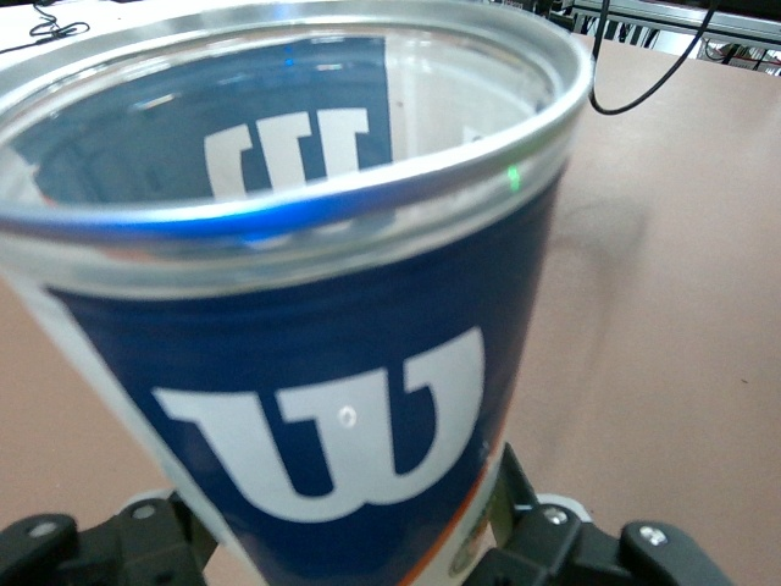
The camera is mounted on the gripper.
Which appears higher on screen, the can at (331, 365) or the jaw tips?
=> The can at (331, 365).
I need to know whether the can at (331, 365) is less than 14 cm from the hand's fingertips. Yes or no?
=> Yes.
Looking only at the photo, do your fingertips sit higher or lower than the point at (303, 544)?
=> Higher.
